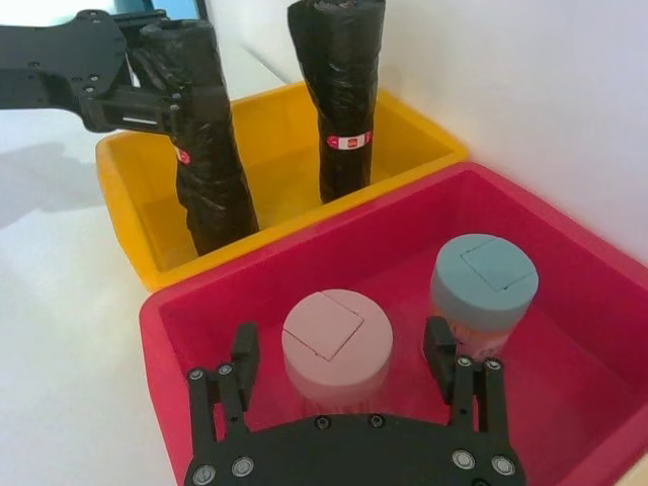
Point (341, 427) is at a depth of 11.0 centimetres.
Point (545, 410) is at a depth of 22.3 centimetres.
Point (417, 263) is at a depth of 30.1 centimetres.
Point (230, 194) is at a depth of 26.7 centimetres.
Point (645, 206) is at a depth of 21.0 centimetres.
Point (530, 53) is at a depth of 23.3 centimetres.
